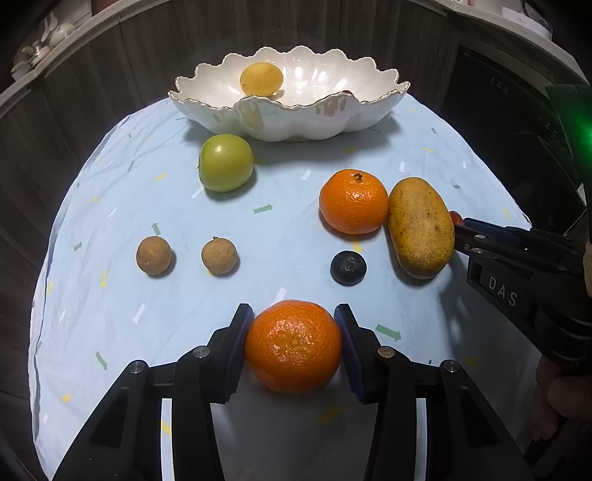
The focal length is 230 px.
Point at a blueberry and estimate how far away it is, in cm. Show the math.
Pixel: (348, 266)
Edges: (330, 268), (366, 268)
Apparent span = 366 - 330 = 36 px
Real span ≈ 2.2 cm
Depth = focal length × real span / apparent span = 230 × 2.2 / 36 = 14.1 cm
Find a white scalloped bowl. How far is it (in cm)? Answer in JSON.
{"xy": [350, 86], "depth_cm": 26.7}
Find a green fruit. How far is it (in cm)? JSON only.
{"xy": [226, 159], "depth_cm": 15.0}
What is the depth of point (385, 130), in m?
0.230
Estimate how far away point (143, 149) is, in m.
0.222
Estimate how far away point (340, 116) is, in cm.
15.8
